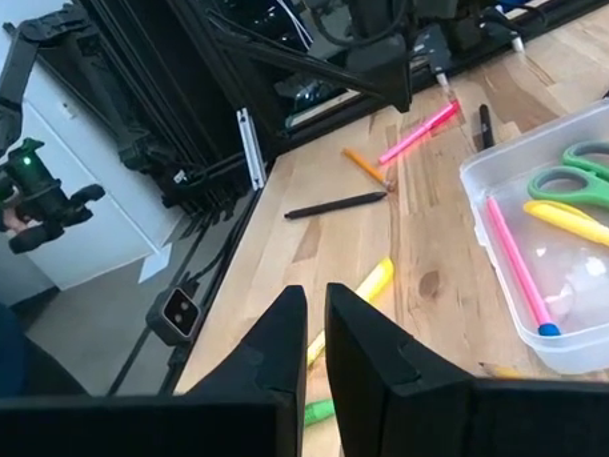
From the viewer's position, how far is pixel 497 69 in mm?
616

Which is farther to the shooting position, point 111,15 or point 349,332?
point 111,15

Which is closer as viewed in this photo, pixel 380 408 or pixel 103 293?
pixel 380 408

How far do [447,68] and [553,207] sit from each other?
0.41m

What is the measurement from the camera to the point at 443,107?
612 mm

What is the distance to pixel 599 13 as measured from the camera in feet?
1.95

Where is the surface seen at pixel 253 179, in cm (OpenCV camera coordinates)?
(-8.9, -8.6, 74.9)

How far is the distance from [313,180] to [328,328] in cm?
55.0

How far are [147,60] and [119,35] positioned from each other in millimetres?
222

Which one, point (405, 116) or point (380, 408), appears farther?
point (405, 116)

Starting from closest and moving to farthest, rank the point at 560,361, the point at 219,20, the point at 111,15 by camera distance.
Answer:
the point at 560,361 < the point at 219,20 < the point at 111,15

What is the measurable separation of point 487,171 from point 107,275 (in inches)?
148.00

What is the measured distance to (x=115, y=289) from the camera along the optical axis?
3.27 metres

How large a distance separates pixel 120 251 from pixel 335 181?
322.3cm

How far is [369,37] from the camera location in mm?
429

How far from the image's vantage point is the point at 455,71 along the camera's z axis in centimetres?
67.2

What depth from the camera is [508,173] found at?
0.39 metres

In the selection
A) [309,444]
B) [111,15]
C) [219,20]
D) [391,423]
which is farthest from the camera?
[111,15]

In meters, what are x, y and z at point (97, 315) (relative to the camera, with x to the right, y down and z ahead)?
(-1.520, 0.638, 3.059)

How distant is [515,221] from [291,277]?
0.713 feet

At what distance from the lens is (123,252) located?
3427mm

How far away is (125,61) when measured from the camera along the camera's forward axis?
9.069 feet

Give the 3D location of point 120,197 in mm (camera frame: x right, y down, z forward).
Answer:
(-1403, -233, 3189)
